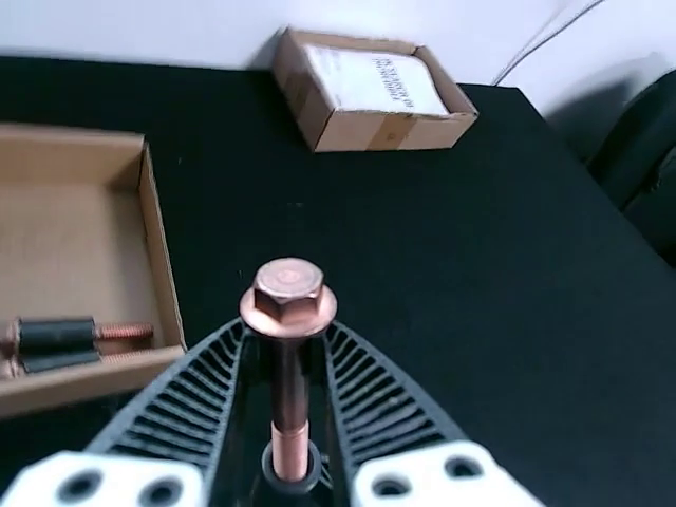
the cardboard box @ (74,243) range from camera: 33.1 cm
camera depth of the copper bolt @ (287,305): 11.2 cm
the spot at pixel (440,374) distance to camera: 37.7 cm
